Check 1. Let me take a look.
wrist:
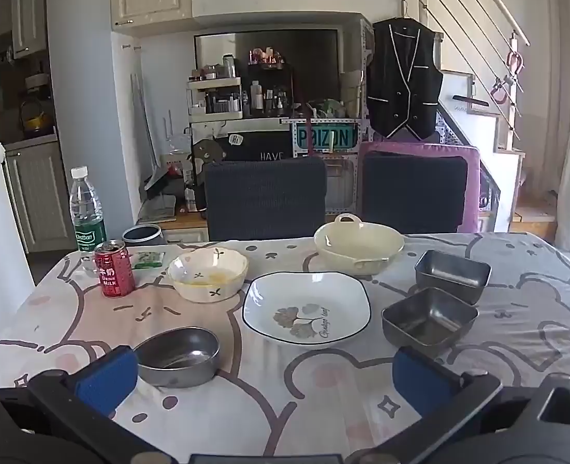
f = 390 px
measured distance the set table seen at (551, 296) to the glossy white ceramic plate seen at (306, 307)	0.49 meters
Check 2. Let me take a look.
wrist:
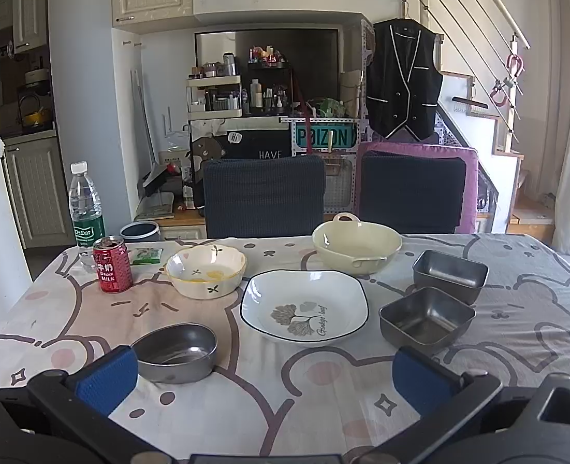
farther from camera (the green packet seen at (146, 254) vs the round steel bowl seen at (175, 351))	The green packet
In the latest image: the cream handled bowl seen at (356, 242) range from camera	0.82 meters
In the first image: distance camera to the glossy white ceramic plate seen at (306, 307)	0.63 meters
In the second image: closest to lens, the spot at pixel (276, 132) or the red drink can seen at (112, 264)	The red drink can seen at (112, 264)
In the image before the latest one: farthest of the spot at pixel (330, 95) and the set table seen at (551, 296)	The spot at pixel (330, 95)
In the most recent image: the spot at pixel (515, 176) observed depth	2.39 meters
